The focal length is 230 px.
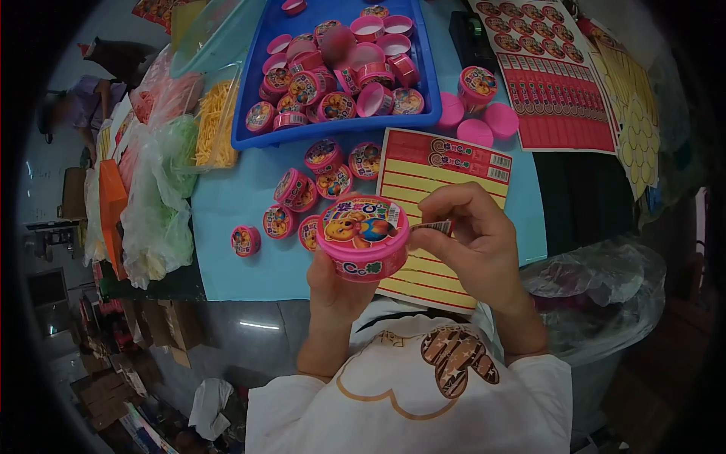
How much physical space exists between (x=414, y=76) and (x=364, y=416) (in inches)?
18.53

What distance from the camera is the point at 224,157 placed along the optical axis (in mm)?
405

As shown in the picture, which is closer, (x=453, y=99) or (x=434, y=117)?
(x=434, y=117)

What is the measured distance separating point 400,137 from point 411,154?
3.3 cm

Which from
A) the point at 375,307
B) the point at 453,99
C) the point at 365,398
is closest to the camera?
the point at 365,398

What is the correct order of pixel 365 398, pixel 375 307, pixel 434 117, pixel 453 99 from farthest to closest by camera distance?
pixel 375 307, pixel 453 99, pixel 434 117, pixel 365 398

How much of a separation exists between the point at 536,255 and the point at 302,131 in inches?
18.25

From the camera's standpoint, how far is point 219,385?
1195 mm

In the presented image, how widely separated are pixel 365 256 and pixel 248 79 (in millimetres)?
463

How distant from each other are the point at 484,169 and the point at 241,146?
424 mm

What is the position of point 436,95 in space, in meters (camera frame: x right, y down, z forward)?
(0.097, -0.205, 0.290)

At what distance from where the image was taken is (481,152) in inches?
12.74

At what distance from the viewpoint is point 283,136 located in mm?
353

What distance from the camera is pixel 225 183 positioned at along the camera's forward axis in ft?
1.439

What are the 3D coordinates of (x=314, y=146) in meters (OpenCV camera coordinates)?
(-0.098, -0.150, 0.375)

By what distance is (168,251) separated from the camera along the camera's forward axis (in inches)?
17.02

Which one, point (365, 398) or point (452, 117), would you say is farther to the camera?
point (452, 117)

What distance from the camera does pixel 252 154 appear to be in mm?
425

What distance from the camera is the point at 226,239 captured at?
44.9cm

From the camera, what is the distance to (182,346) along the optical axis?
120.4 centimetres

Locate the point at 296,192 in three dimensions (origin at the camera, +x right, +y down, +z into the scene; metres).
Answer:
(-0.123, -0.066, 0.361)

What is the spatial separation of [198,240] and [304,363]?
0.411 m
